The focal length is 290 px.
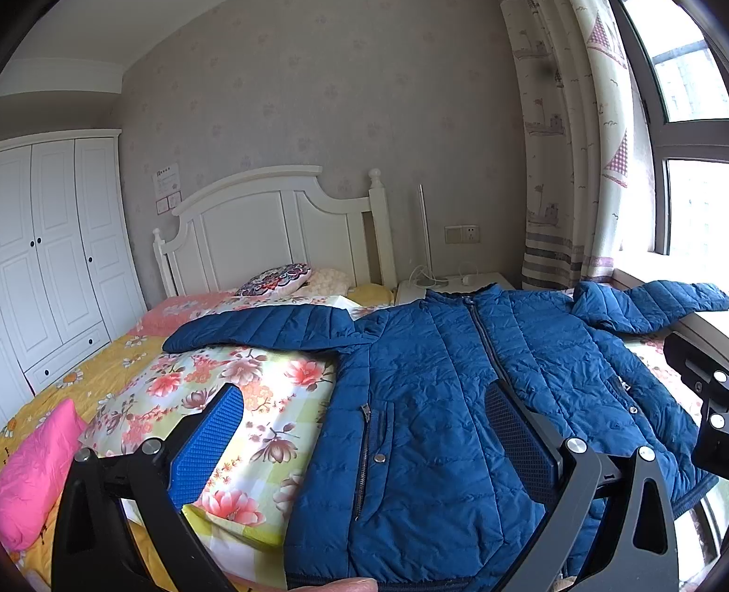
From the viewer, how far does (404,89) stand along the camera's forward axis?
1.099 meters

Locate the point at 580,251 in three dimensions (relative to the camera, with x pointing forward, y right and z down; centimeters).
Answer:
(75.0, 70.5, -15.0)

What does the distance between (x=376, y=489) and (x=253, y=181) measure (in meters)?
1.456

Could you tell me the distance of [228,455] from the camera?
0.307 meters

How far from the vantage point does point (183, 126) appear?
1.311 metres

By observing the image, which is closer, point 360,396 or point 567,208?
point 360,396

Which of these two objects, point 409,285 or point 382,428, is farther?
point 409,285

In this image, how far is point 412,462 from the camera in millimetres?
270

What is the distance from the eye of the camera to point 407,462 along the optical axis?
270 mm

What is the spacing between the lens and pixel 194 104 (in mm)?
1248

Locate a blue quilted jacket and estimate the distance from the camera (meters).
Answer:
(437, 393), 0.374 meters

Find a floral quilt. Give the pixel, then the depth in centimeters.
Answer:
(251, 407), 38.6 centimeters

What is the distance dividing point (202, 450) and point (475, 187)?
138.2 centimetres

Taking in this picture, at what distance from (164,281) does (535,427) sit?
83.37 inches

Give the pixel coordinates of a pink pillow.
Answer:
(30, 468)

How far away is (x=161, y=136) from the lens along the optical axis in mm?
1347

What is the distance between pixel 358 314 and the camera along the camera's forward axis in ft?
2.348

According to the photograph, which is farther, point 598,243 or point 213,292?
point 213,292

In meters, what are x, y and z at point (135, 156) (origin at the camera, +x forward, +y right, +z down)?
(1.419, -1.650, -1.023)

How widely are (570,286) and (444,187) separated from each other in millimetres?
715
